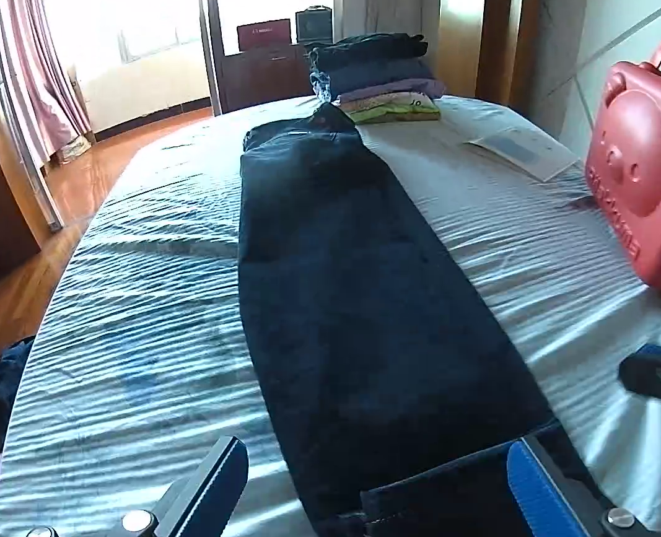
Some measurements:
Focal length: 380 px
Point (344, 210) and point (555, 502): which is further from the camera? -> point (344, 210)
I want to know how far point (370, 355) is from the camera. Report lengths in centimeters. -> 27.6 cm
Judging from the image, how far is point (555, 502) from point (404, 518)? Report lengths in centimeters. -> 15.4 cm
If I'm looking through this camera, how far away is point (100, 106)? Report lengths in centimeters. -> 333.7 cm
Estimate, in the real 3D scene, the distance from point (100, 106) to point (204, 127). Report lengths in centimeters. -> 368.1 cm
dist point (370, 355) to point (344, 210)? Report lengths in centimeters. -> 20.3 cm
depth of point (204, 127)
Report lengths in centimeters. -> 81.4 cm
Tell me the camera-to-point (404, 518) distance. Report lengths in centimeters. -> 18.9 cm
